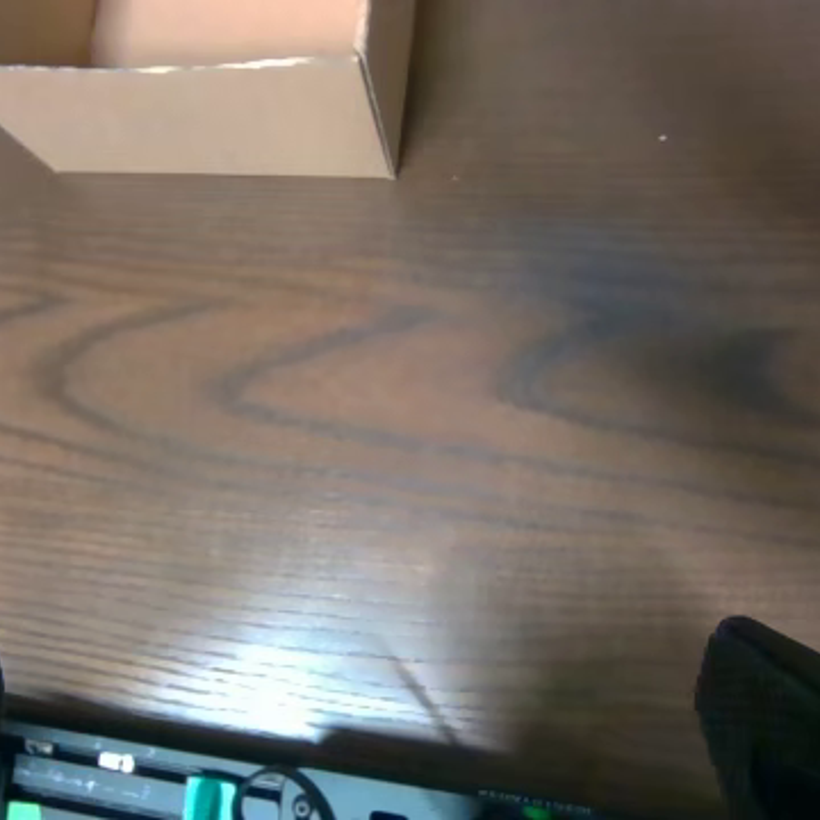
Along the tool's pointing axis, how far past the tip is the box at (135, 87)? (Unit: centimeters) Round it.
around 26 cm
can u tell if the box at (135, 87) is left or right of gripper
left
